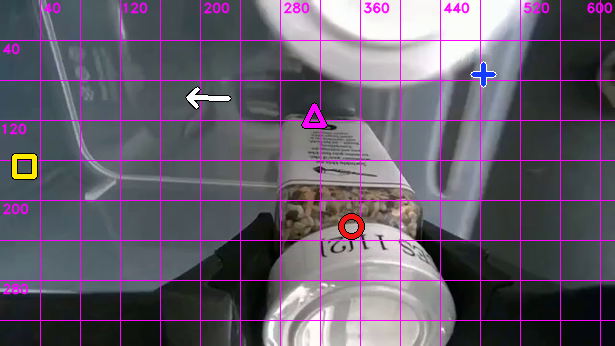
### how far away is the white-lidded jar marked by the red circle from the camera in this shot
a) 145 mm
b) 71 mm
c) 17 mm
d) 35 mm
b) 71 mm

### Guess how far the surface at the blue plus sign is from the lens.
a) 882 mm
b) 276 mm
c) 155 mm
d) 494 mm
c) 155 mm

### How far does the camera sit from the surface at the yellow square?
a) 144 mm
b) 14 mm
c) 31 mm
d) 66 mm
a) 144 mm

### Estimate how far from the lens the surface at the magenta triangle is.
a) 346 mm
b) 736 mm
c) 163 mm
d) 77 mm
c) 163 mm

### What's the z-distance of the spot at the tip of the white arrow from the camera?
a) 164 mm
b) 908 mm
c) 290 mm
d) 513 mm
a) 164 mm

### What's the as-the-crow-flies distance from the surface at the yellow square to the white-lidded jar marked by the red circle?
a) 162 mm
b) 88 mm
a) 162 mm

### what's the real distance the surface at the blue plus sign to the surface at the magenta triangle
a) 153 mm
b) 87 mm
b) 87 mm

